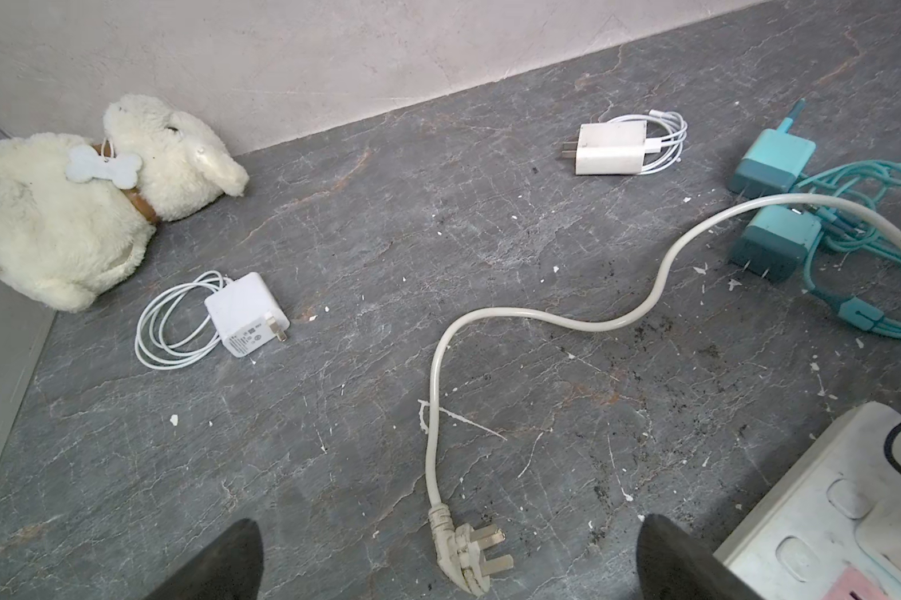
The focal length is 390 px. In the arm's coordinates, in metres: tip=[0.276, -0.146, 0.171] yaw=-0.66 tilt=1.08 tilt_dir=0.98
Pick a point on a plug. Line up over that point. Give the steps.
Plug: pixel (463, 544)
Going straight down, the gripper lands at: (484, 581)
Error right in the image ≈ -0.011 m
Error up in the image ≈ 0.016 m
Image right, in the arm's axes = (cos(yaw), sin(yaw)) = (cos(-0.66), sin(-0.66)) = (0.790, -0.613)
Image up, in the arm's axes = (-sin(yaw), cos(yaw)) = (0.613, 0.790)
Move = error right × image right + error up × image up = -0.011 × (0.790, -0.613) + 0.016 × (0.613, 0.790) = (0.001, 0.019) m
Goal = tip + move = (0.276, -0.146) + (0.001, 0.019) = (0.277, -0.127) m
Length of the move = √(0.001² + 0.019²) = 0.019 m
Lined up before the move (within 0.02 m)? 0.019 < 0.02, so yes
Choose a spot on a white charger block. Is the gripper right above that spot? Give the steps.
White charger block: pixel (246, 313)
Going straight down, the gripper lands at: (484, 581)
Error right in the image ≈ -0.184 m
Error up in the image ≈ 0.179 m
Image right, in the arm's axes = (cos(yaw), sin(yaw)) = (cos(-0.66), sin(-0.66)) = (0.790, -0.613)
Image up, in the arm's axes = (-sin(yaw), cos(yaw)) = (0.613, 0.790)
Move = error right × image right + error up × image up = -0.184 × (0.790, -0.613) + 0.179 × (0.613, 0.790) = (-0.036, 0.254) m
Goal = tip + move = (0.276, -0.146) + (-0.036, 0.254) = (0.240, 0.108) m
Length of the move = √((-0.036)² + 0.254²) = 0.257 m
Lined up (within 0.02 m)? 0.257 ≥ 0.02, so no
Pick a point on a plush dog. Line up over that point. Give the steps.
Plush dog: pixel (63, 232)
Going straight down, the gripper lands at: (484, 581)
Error right in the image ≈ -0.346 m
Error up in the image ≈ 0.244 m
Image right, in the arm's axes = (cos(yaw), sin(yaw)) = (cos(-0.66), sin(-0.66)) = (0.790, -0.613)
Image up, in the arm's axes = (-sin(yaw), cos(yaw)) = (0.613, 0.790)
Move = error right × image right + error up × image up = -0.346 × (0.790, -0.613) + 0.244 × (0.613, 0.790) = (-0.124, 0.405) m
Goal = tip + move = (0.276, -0.146) + (-0.124, 0.405) = (0.152, 0.259) m
Length of the move = √((-0.124)² + 0.405²) = 0.424 m
Lined up before the move (within 0.02 m)? 0.424 ≥ 0.02, so no
